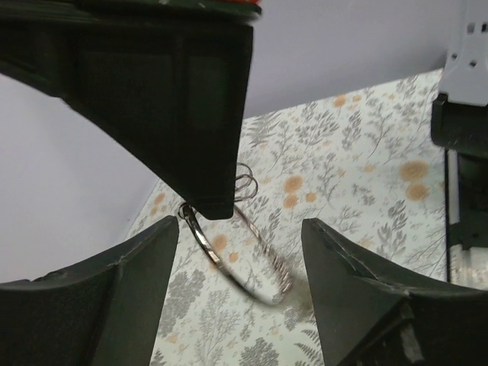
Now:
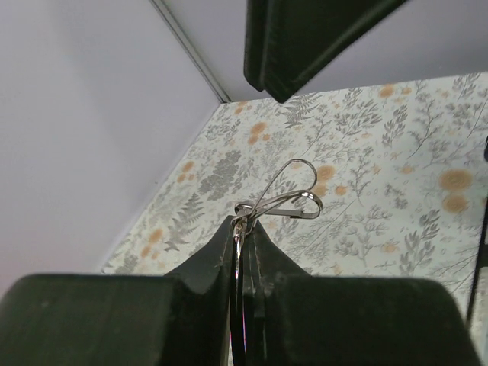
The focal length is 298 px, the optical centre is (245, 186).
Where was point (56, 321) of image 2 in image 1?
on the gripper
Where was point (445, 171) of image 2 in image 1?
[403, 164]
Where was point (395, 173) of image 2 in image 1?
[359, 173]
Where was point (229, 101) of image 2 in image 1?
hidden
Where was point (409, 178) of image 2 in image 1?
[373, 176]
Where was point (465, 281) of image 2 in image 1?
[439, 262]
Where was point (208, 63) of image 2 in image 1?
hidden
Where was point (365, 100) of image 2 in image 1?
[321, 111]
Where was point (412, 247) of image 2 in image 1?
[386, 239]
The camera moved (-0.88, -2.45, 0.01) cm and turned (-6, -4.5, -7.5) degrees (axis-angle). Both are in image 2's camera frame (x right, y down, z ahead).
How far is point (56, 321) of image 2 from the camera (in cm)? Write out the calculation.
Same point in image 1: it moves with the camera, so can't triangulate
Depth by eye: about 3.1 cm
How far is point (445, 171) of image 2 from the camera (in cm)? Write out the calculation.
Same point in image 1: (403, 164)
Lens distortion: small
Corrected for the turn = (403, 164) rotated by (6, 4.5, 7.5) degrees = (440, 154)
Disparity in y = 154 - 171 = -17 px
Pixels from centre = 154 - 186 = -32 px
Depth = (focal length * move down - pixels from centre * move ahead) / disparity = (298 * (-2.45) - (-32) * 0.01) / (-17) = (-730.1 - (-0.32)) / (-17) = -729.78 / (-17) = 42.9 cm
